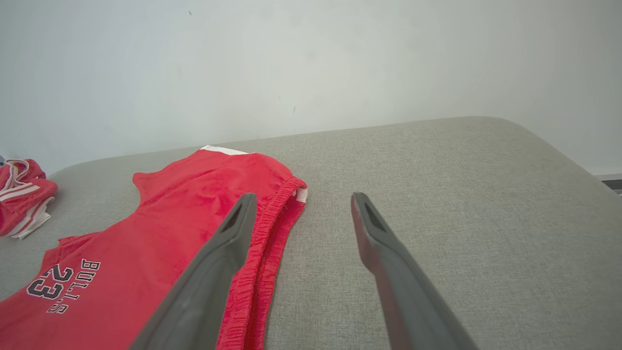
Depth-wise, which is further back, the point at (441, 114) or the point at (460, 227)?
The point at (441, 114).
Give the depth of the point at (509, 12) relative to the camera. Report lengths in inches.
17.4 inches.
I need to know which of the point at (77, 132) and the point at (552, 28) is farther from the camera.
The point at (77, 132).
In this photo, does the point at (291, 113) lie less than 50 inches from the point the shot was taken from? (yes/no)
Yes.
From the point at (77, 132), how far is the point at (509, 12) (inches)?
45.7 inches.
So how far away from us is the point at (409, 284) in this picture (inches)?
2.6 inches.
what's the real distance the point at (460, 227) to the point at (552, 28)
Report lengths in inches.
21.0 inches.
